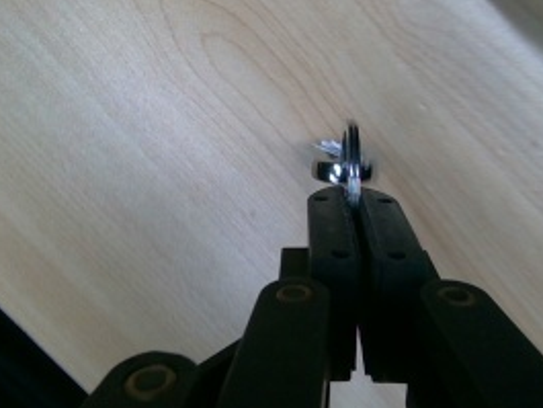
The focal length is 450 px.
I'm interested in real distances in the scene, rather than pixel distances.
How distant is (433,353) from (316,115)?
11.0cm

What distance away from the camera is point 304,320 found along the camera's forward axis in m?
0.07

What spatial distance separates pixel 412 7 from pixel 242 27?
5.9 cm

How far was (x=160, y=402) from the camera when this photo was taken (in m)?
0.05

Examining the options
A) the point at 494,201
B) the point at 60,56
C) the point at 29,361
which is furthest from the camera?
the point at 29,361

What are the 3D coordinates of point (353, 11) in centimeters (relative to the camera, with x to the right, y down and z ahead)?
(2.8, -6.6, 15.1)

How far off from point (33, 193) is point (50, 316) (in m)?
0.05

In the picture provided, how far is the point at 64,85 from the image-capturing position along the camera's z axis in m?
0.17

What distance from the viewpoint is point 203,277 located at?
176 mm

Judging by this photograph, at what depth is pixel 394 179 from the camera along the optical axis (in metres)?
0.16

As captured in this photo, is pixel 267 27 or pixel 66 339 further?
pixel 66 339

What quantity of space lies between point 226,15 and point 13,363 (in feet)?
0.58

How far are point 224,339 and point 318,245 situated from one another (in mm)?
107

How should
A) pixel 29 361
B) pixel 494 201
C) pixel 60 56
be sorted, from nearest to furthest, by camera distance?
pixel 494 201 → pixel 60 56 → pixel 29 361

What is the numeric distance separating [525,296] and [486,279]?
16mm

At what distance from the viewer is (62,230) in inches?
7.23

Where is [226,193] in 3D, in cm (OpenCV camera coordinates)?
(-1.6, -0.4, 16.9)

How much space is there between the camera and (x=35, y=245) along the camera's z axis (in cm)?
18.7

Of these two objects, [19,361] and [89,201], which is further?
[19,361]

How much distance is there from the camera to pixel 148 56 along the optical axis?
0.546ft

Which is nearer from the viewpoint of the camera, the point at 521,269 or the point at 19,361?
the point at 521,269

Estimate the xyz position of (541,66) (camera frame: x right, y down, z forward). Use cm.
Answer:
(9.2, -4.7, 14.3)

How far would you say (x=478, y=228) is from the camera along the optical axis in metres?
0.15
